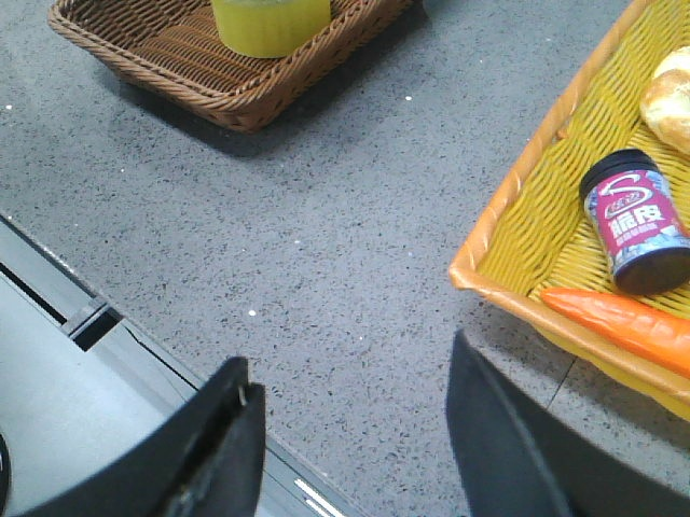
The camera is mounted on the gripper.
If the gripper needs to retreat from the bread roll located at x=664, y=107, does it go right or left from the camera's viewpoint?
left
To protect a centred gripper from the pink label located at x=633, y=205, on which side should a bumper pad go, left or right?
right
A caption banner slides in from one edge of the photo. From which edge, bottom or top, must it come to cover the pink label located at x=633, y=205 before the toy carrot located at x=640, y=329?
top
